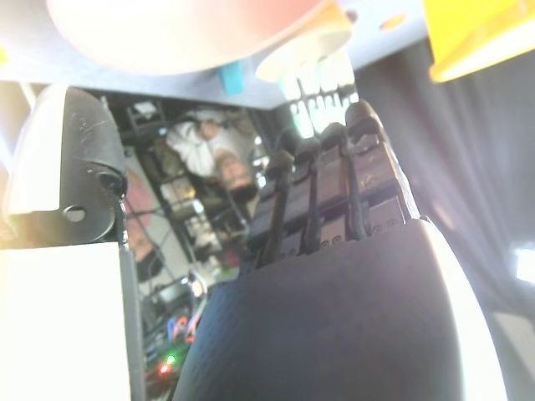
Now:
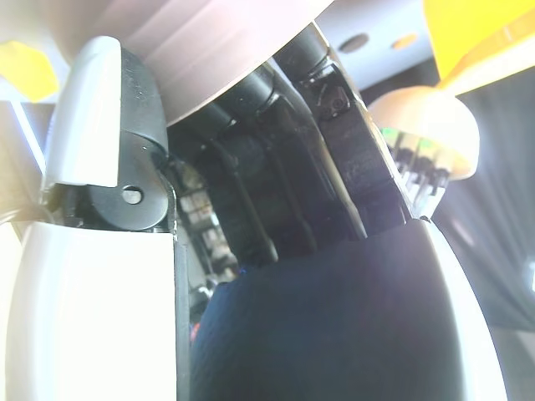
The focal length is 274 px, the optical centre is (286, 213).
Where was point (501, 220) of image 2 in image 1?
[483, 205]
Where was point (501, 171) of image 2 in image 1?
[484, 158]
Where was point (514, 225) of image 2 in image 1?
[495, 211]
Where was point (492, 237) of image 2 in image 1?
[474, 223]
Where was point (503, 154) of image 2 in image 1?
[487, 141]
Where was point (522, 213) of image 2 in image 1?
[503, 199]
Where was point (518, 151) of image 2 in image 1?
[502, 138]
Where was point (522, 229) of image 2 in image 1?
[503, 214]
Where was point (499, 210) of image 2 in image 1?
[481, 196]
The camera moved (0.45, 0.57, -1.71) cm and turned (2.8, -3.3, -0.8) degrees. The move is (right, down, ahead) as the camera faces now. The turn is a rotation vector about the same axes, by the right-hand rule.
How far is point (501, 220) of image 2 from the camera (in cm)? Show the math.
In image 1: (483, 205)
Lens distortion: small
With the camera's turn undone = (483, 205) rotated by (-2.8, 3.3, 0.8) degrees = (508, 221)
Shift in x = 508 - 501 = 7 px, too small to triangulate
Estimated depth ≈ 78.1 cm
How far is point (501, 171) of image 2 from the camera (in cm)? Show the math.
In image 1: (484, 158)
Lens distortion: small
With the camera's turn undone = (484, 158) rotated by (-2.8, 3.3, 0.8) degrees = (508, 173)
Shift in x = 508 - 501 = 7 px, too small to triangulate
Estimated depth ≈ 74.6 cm
